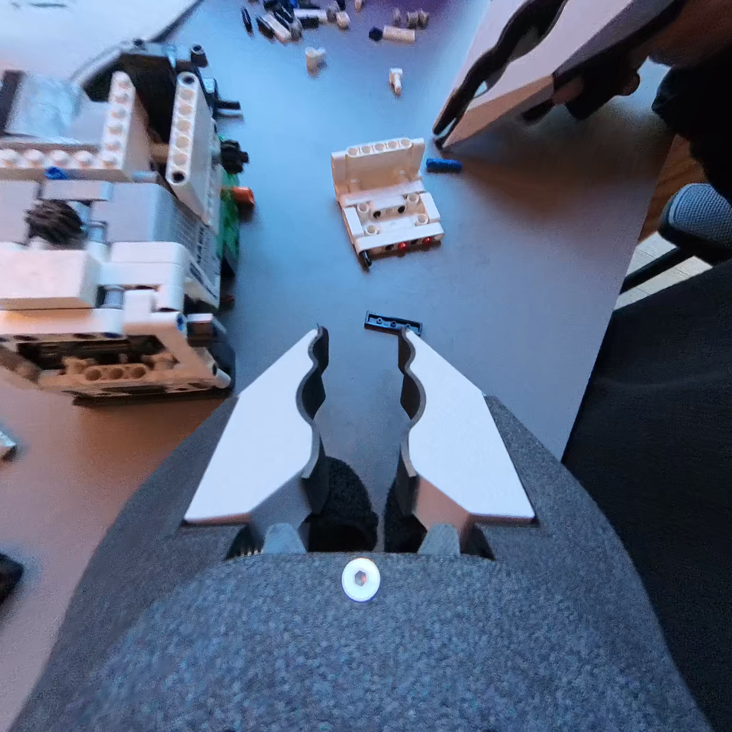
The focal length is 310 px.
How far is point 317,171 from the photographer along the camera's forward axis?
197mm

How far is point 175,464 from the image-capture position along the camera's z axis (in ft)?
0.240

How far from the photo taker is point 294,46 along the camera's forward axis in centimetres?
22.5

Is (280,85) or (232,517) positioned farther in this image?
(280,85)

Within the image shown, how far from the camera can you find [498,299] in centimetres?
18.4

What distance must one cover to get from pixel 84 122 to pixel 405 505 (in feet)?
0.608

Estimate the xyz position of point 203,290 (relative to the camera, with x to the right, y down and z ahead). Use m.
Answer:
(-0.065, -0.030, 0.122)

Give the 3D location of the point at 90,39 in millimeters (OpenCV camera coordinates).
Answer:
(-176, -208, 196)

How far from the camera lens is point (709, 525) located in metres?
0.116

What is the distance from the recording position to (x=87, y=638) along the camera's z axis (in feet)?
0.152

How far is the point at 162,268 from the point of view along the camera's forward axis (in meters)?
0.101

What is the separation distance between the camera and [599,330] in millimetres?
185

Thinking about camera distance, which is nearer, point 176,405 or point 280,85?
point 176,405

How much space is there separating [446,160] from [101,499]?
26.7 cm

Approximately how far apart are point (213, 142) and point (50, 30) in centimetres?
17.7

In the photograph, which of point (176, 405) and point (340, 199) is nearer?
point (176, 405)

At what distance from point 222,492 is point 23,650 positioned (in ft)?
0.468

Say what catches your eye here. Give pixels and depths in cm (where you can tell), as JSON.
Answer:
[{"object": "black plate", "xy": [392, 321]}, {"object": "large partly built lego model", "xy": [114, 245], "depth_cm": 10.2}, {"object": "white subassembly", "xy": [386, 198], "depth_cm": 18.7}]
